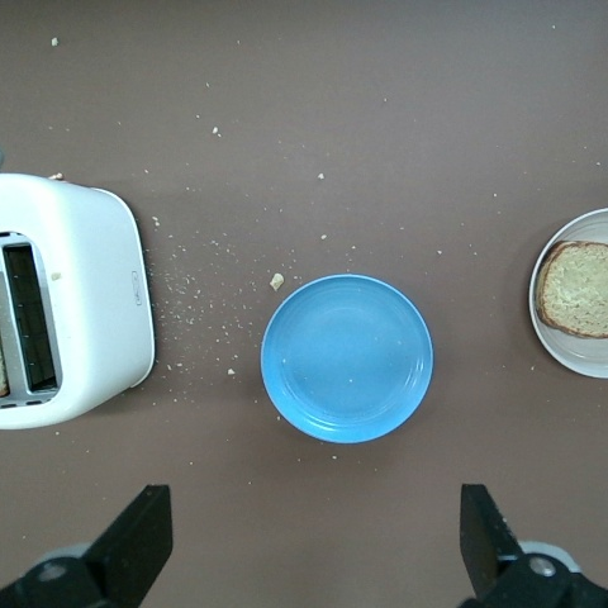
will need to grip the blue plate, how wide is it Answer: 7.8 inches
